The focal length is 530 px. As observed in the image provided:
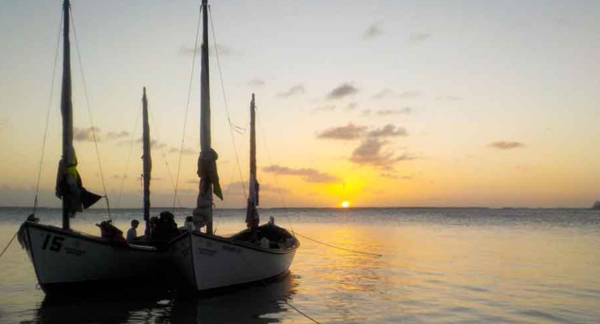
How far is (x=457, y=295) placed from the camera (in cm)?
1936

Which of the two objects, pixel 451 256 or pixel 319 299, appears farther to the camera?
pixel 451 256

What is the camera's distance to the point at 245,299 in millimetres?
18392

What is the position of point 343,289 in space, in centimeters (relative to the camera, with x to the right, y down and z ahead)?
(173, 507, 2105)

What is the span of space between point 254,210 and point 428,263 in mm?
10152

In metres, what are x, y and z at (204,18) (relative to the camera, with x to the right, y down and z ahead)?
(-3.91, -5.86, 21.77)

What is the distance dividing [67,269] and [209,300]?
4.91 meters

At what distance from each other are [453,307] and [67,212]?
44.5 feet

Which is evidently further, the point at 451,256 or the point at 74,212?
the point at 451,256

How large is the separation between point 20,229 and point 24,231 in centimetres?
81

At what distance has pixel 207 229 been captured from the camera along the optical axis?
20.7 meters

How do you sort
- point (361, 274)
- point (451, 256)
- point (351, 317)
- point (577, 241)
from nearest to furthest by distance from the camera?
point (351, 317) → point (361, 274) → point (451, 256) → point (577, 241)

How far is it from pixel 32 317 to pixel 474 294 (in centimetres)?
1482

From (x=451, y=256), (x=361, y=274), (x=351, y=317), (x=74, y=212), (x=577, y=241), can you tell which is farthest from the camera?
(x=577, y=241)

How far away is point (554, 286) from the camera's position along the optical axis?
2132cm

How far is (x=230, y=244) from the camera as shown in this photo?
18.7 m

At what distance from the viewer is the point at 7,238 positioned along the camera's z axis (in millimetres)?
45562

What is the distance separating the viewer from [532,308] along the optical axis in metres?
16.8

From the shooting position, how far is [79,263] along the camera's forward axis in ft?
59.3

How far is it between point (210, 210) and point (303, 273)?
24.0 feet

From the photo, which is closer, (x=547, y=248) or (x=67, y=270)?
(x=67, y=270)

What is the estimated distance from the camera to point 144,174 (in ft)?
102

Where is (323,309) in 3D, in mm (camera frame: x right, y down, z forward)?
(770, 4746, 16977)
